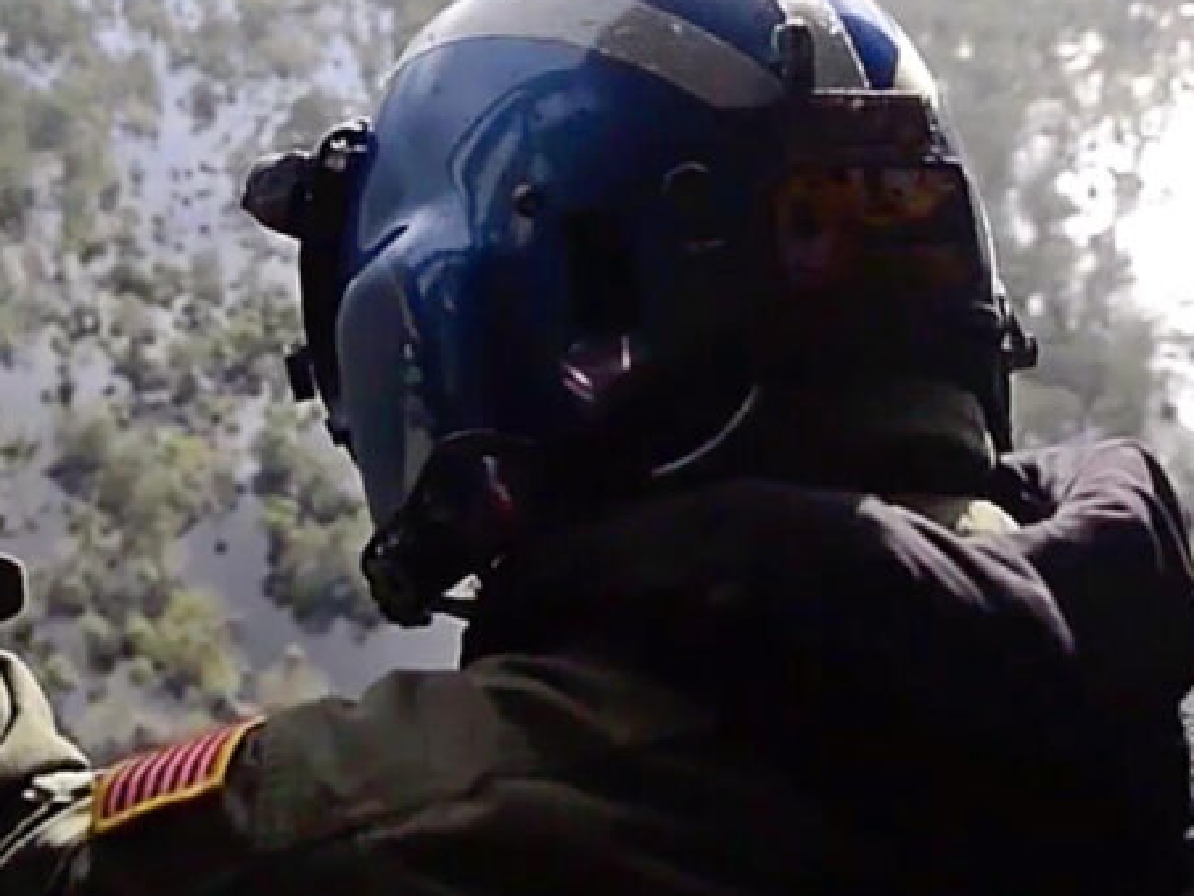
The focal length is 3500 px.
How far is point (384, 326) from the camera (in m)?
1.409
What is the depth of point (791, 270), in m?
1.323
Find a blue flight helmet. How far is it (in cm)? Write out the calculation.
Location: (622, 233)
Edges: (299, 392), (933, 85)
Size in the image = √((933 - 299)² + (392 - 85)²) = 704 px
Actual size ≈ 27.4 cm
Distance from the camera = focal length × actual size / size in the image = 3500 × 27.4 / 704 = 136.2 cm
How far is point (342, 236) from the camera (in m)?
1.479
